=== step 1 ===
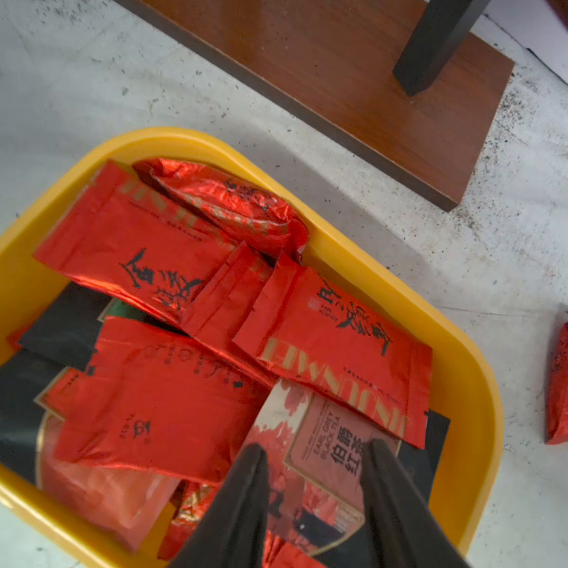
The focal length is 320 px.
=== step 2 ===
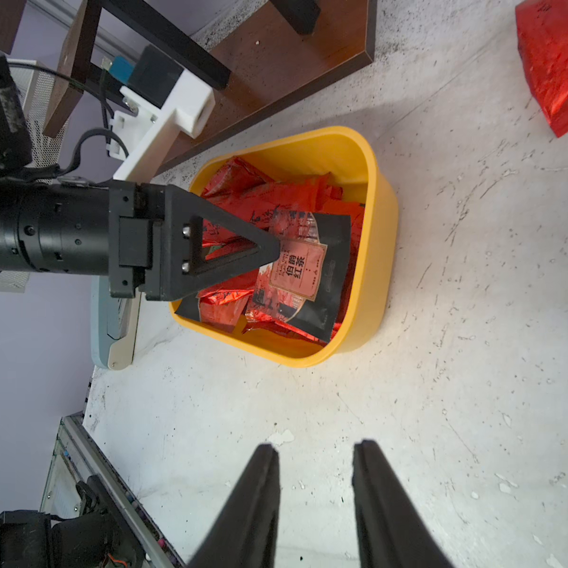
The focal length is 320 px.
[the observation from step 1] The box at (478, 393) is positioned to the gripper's right.
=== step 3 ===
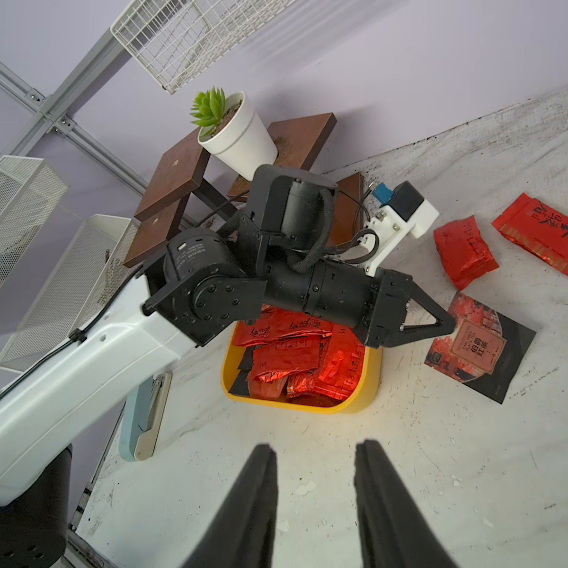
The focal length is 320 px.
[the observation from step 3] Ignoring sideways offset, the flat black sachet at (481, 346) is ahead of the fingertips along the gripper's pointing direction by 205 mm.
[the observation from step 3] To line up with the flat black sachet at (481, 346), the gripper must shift right.
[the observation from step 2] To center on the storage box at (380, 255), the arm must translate right.
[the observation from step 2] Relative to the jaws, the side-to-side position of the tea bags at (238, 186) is 76 mm to the left.
